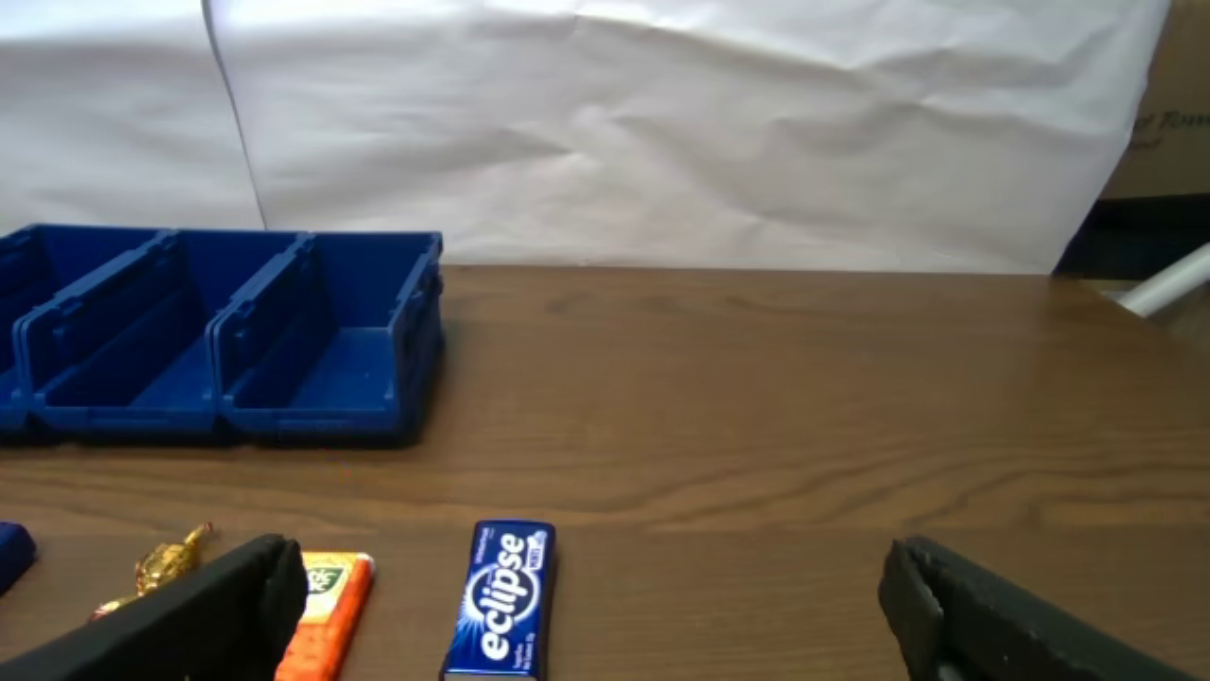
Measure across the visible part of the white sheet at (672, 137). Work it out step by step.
Actual size ≈ 81.3 cm
Edge pixels: (246, 137), (1129, 137)
Apparent size = 1129 - 246 = 883 px
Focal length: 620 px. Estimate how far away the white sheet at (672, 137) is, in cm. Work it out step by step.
Depth = focal length × actual size / apparent size = 620 × 81.3 / 883 = 57.1 cm
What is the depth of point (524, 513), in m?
0.333
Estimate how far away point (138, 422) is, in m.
0.347
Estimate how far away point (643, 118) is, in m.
0.551
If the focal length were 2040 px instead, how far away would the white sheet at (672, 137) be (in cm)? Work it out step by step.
Depth = focal length × actual size / apparent size = 2040 × 81.3 / 883 = 187.8 cm
